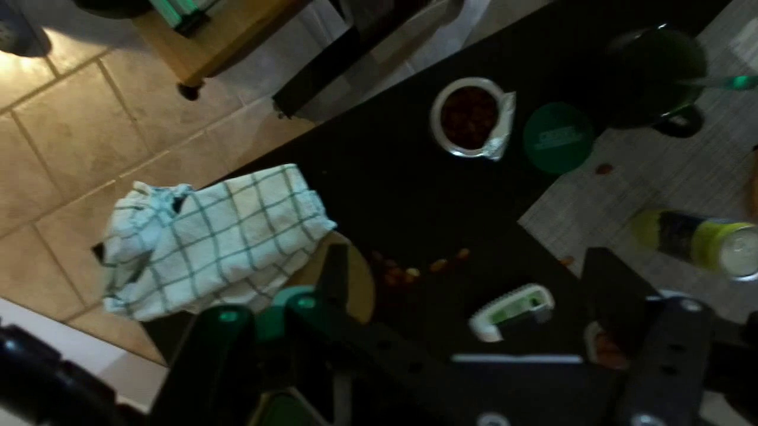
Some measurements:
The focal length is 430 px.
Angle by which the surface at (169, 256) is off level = 30 deg
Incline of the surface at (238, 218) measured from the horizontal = 21 deg
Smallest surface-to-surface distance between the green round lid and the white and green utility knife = 13.9 cm
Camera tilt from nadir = 8 deg
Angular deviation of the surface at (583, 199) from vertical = 89 deg
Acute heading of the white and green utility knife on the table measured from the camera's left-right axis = 23 deg
